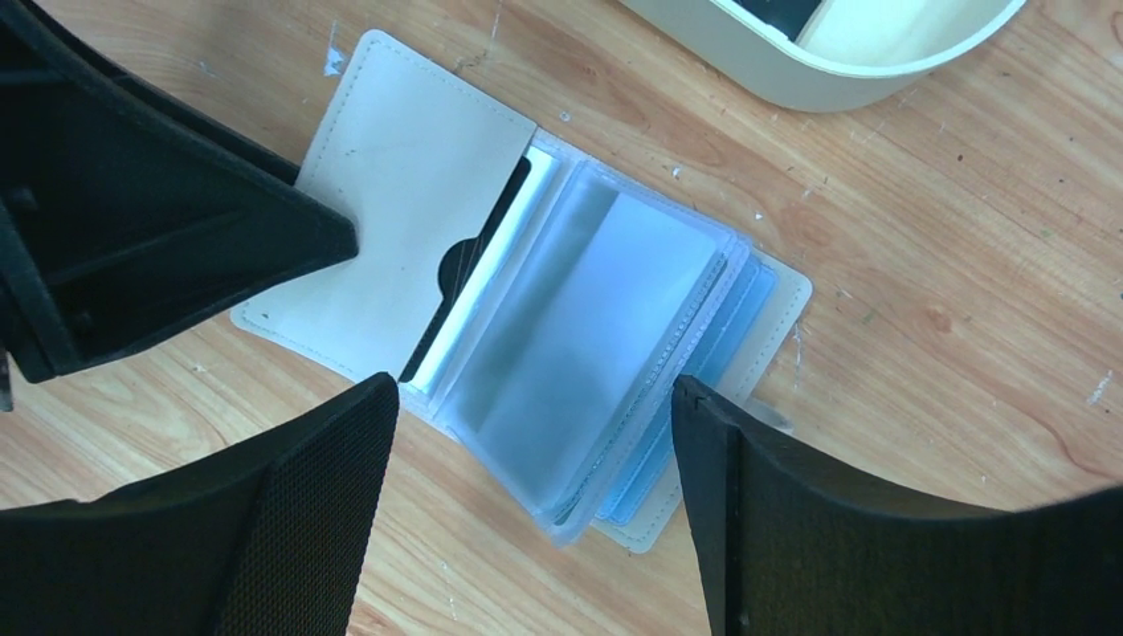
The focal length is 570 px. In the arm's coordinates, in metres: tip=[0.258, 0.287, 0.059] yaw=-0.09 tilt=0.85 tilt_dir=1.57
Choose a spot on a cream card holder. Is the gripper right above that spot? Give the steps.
Cream card holder: pixel (539, 290)
Going straight down, the gripper lands at: (542, 380)
Error right in the image ≈ -0.002 m
Error up in the image ≈ 0.027 m
Image right, in the arm's axes = (cos(yaw), sin(yaw)) = (cos(-0.09), sin(-0.09)) = (0.996, -0.090)
Image up, in the arm's axes = (-sin(yaw), cos(yaw)) = (0.090, 0.996)
Move = error right · image right + error up · image up = -0.002 · (0.996, -0.090) + 0.027 · (0.090, 0.996) = (0.000, 0.027) m
New position = tip + move = (0.258, 0.287) + (0.000, 0.027) = (0.258, 0.314) m
Length of the move = √(0.000² + 0.027²) = 0.027 m
Lined up (within 0.02 m)? 0.027 ≥ 0.02, so no
